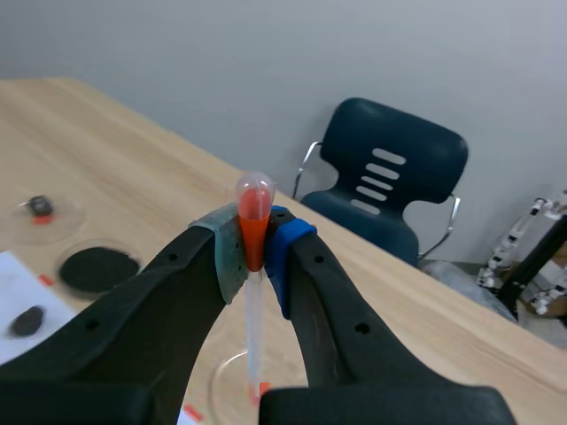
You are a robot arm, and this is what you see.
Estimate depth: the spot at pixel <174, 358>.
about 8.3 cm
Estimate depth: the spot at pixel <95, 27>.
about 105.4 cm
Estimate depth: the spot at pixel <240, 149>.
about 129.6 cm
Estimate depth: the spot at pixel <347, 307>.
about 7.0 cm
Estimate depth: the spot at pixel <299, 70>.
about 112.0 cm
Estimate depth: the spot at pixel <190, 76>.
about 114.3 cm
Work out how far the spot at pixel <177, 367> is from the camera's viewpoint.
about 8.4 cm
